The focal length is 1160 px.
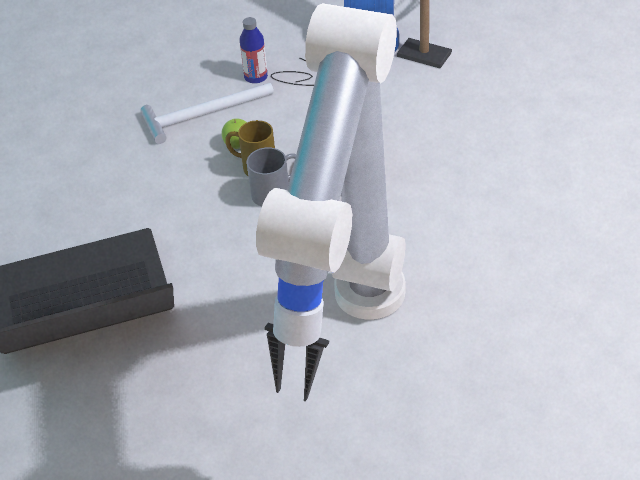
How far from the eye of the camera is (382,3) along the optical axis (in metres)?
2.58

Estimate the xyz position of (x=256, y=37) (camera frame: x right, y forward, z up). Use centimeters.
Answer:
(-14.0, 256.6, 44.8)

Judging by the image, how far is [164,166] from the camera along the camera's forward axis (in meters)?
2.47

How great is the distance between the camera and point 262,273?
7.336 ft

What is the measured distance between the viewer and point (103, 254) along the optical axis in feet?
7.47

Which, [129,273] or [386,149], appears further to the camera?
[386,149]

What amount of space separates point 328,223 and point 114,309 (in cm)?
58.9

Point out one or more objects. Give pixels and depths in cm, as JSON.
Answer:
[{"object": "laptop", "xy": [79, 287], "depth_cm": 222.1}, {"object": "mug", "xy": [267, 172], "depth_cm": 239.5}]

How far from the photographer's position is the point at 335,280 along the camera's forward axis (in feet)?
7.12

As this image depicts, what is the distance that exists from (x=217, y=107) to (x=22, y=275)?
596 mm

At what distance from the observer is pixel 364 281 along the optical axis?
6.848ft

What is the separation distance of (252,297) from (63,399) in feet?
1.30

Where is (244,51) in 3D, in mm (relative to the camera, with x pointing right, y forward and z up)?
(-168, 2587, 420)

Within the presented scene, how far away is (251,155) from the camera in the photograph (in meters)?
2.34

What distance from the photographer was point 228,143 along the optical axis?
2.42 meters

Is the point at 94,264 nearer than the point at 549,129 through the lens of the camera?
Yes

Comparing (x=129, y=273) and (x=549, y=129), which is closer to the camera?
(x=129, y=273)

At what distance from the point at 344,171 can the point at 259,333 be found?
0.56 metres
